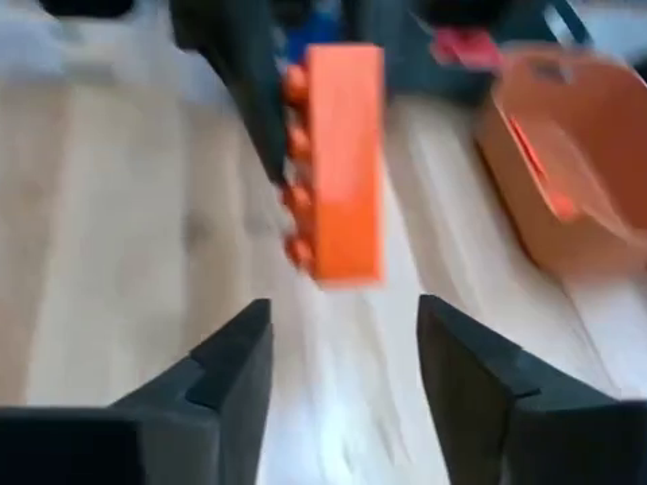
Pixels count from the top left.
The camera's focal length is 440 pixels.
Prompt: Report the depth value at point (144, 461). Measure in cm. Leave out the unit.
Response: 4.1

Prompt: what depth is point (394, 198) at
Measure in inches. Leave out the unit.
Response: 15.0

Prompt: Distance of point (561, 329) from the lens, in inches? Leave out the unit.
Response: 13.8

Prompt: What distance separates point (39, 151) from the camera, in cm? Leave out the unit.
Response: 31.8

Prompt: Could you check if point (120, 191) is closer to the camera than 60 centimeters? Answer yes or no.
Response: Yes

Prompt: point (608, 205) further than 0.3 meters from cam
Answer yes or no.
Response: Yes

